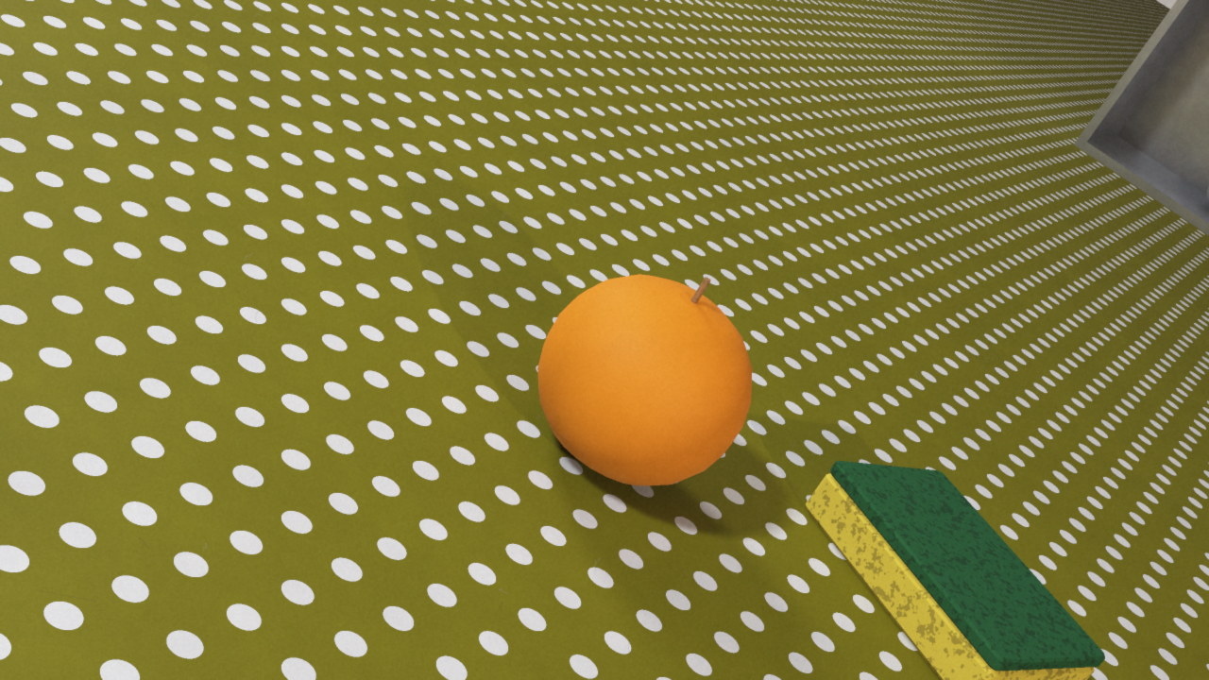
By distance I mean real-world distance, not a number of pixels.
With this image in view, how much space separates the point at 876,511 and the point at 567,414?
5.47 inches

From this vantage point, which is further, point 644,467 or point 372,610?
point 644,467

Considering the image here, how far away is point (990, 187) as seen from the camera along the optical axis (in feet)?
4.194

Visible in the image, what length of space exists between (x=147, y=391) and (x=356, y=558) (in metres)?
0.085

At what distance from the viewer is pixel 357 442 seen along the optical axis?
19.34 inches

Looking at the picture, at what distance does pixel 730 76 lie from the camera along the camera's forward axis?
1.149 m

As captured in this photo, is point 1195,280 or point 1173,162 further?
point 1173,162

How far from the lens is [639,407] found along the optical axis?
0.511 metres

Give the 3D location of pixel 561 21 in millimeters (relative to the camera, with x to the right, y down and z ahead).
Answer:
(-30, -223, 1039)

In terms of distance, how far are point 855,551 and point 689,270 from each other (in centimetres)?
22.3

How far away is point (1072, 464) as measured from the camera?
0.812 m

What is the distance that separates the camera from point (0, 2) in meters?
0.629

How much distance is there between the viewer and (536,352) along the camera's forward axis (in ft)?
1.994

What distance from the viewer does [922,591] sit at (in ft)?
1.840

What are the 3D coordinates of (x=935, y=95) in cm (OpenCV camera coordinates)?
(33.5, -24.7, 150.1)

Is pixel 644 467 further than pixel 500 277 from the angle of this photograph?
No

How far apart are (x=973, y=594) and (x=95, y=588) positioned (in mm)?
327
